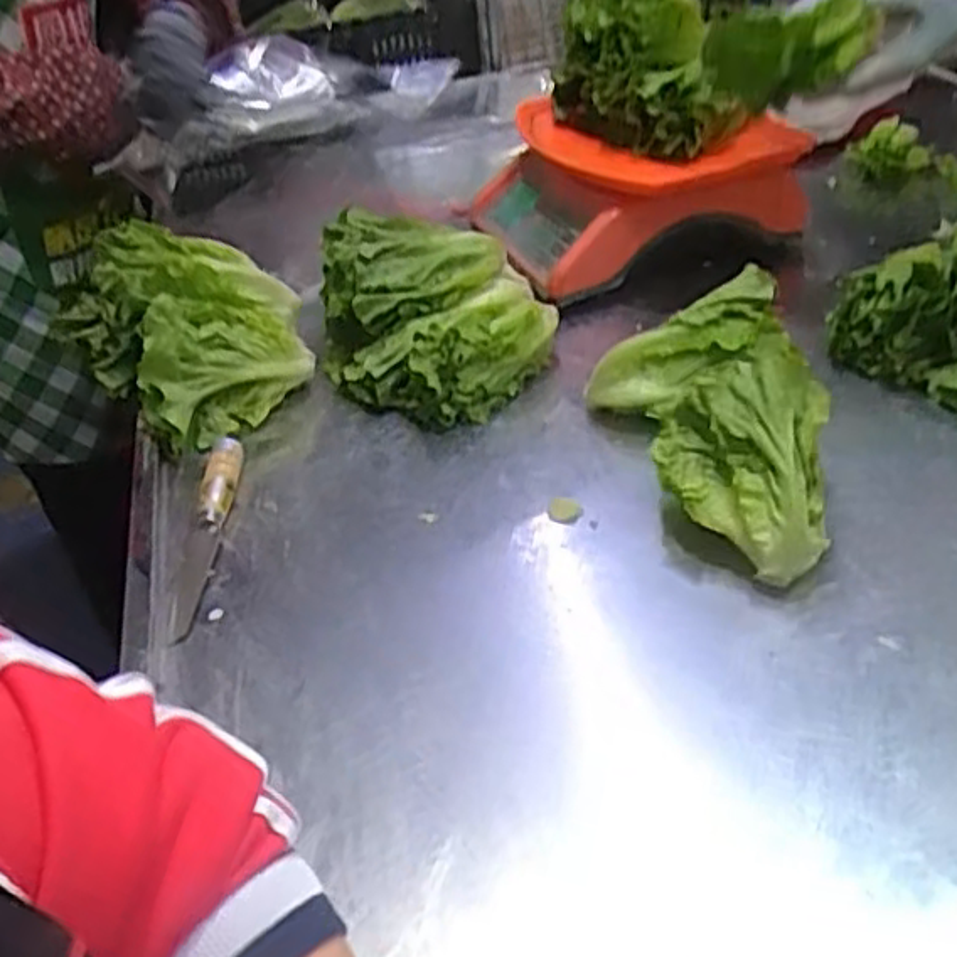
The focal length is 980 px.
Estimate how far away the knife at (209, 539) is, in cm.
74.4
